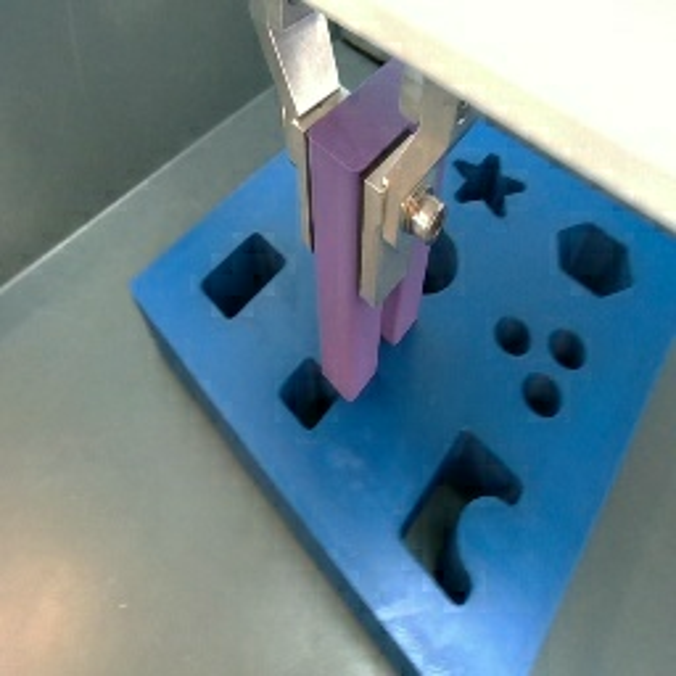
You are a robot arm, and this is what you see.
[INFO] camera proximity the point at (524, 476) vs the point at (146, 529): point at (524, 476)
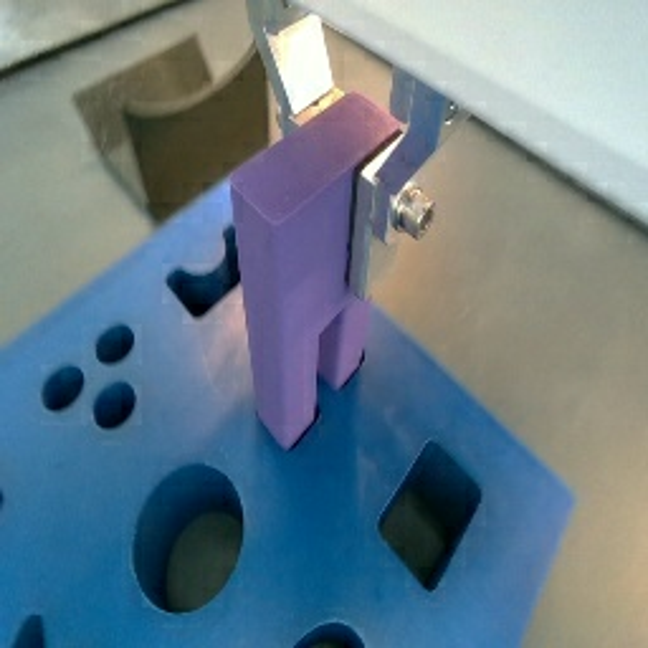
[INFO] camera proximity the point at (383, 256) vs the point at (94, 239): point at (383, 256)
